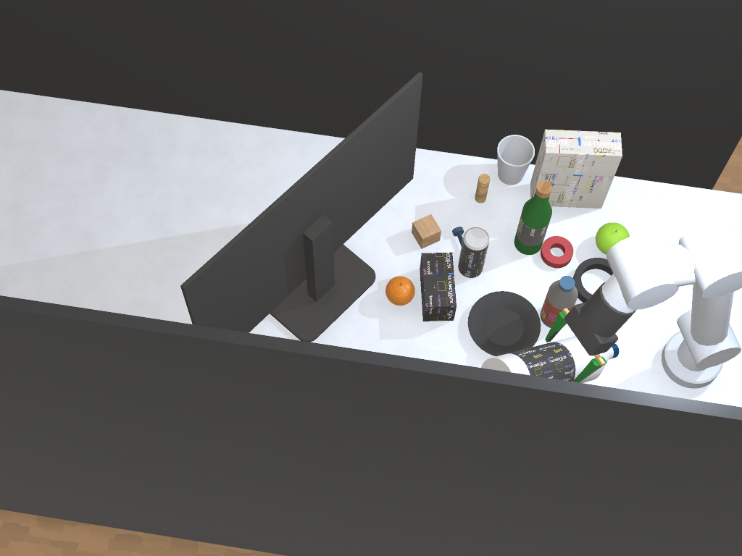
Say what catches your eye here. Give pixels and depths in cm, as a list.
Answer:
- box [577,166]: 231.7 cm
- bottle [534,221]: 228.6 cm

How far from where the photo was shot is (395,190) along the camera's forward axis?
7.754ft

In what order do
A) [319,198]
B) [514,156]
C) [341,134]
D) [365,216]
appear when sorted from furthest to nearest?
1. [341,134]
2. [514,156]
3. [365,216]
4. [319,198]

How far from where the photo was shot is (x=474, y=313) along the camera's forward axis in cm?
233.4

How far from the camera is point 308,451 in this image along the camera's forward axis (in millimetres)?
2098

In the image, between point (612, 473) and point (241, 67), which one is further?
point (241, 67)

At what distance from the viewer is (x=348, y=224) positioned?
7.461 ft

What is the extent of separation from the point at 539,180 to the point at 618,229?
0.636 feet

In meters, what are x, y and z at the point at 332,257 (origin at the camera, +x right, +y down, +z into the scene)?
(-0.077, -0.041, 2.244)

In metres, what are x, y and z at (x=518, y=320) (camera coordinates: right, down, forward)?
(0.305, 0.088, 2.340)

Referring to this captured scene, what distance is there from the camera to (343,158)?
2034 mm

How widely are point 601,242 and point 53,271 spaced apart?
115.3cm

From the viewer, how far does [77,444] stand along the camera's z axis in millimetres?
2306

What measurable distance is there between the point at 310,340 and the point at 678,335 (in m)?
0.748

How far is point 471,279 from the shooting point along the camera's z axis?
93.92 inches

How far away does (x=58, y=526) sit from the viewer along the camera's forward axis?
297.3 cm

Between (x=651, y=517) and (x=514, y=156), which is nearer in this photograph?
(x=651, y=517)

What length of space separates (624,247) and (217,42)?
4.249ft
